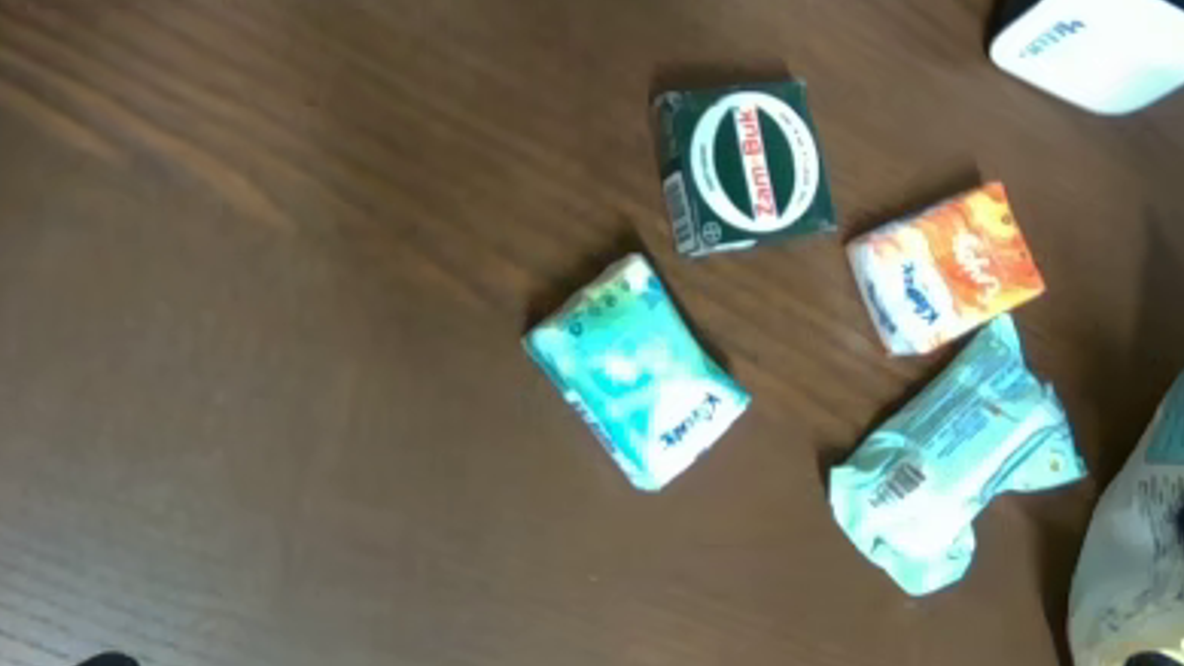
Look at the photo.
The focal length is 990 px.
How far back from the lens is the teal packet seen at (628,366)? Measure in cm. 35.7 centimetres
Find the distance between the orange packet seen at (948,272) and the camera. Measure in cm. 41.2 centimetres
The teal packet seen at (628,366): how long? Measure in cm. 7.6 centimetres
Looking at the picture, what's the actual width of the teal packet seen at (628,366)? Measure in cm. 5.0 centimetres
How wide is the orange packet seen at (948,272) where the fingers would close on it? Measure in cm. 5.2 centimetres
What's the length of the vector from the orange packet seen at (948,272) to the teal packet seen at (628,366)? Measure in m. 0.150 metres
